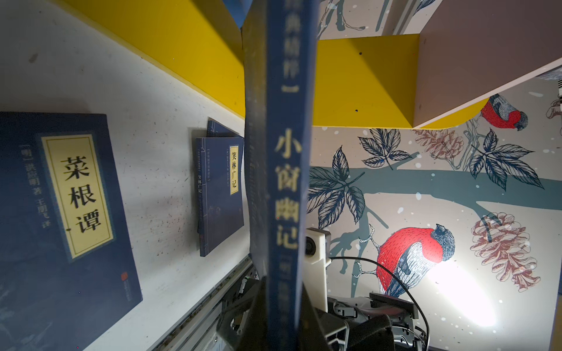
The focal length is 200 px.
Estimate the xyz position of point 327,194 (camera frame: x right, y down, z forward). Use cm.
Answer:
(19.3, 8.7, 79.2)

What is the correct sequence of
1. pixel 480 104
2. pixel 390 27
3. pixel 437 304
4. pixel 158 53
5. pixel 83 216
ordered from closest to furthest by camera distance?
pixel 83 216 < pixel 158 53 < pixel 480 104 < pixel 390 27 < pixel 437 304

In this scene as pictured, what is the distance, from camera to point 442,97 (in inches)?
13.40

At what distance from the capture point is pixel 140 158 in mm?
227

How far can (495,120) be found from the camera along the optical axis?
26.26 inches

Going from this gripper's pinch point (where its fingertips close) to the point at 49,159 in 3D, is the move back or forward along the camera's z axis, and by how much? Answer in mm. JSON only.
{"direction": "forward", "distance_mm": 49}

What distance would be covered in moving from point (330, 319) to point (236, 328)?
0.291 ft

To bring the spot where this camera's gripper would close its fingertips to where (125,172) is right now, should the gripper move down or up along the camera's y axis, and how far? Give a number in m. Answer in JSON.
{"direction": "up", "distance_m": 0.049}

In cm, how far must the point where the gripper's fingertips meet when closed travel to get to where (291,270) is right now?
5.2

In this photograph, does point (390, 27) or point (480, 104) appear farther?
point (390, 27)

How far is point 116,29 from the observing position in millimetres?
181

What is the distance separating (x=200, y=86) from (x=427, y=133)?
771 millimetres

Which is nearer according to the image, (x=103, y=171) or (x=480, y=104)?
(x=103, y=171)

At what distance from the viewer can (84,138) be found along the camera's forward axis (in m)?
0.161

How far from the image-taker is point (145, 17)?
0.208 m

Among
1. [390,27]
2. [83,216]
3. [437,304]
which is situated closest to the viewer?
[83,216]

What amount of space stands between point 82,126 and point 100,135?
0.013 metres

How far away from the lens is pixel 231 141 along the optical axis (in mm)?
389

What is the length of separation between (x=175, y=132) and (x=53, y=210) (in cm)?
15.3

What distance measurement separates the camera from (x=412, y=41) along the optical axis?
0.447 meters

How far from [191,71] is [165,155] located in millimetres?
118

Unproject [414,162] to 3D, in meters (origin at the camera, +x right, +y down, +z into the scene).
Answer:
(0.487, -0.028, 0.717)

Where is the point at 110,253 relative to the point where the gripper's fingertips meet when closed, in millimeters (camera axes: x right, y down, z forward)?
(-158, 22, 91)

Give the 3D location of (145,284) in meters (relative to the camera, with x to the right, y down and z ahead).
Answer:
(-0.167, 0.131, 0.243)

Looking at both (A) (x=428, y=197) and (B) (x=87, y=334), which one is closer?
(B) (x=87, y=334)

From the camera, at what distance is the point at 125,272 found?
198 millimetres

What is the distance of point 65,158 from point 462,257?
3.223 feet
